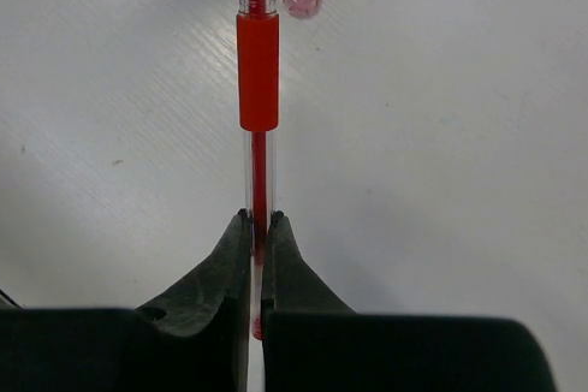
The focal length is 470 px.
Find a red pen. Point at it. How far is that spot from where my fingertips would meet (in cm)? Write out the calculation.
Where the fingertips would meet: pixel (261, 226), depth: about 14.9 cm
Red pen: pixel (257, 18), depth: about 11.5 cm
Ahead = object depth - fingertip depth = 11.5 - 14.9 = -3.4 cm
Right of the fingertips: about 0.0 cm
Down from the fingertips: about -5.5 cm
Straight-line distance = sqrt(ahead^2 + right^2 + down^2) = sqrt((-3.4)^2 + 0.0^2 + (-5.5)^2) = 6.5 cm
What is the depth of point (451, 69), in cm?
27.3
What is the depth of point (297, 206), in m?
0.280
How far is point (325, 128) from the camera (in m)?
0.277
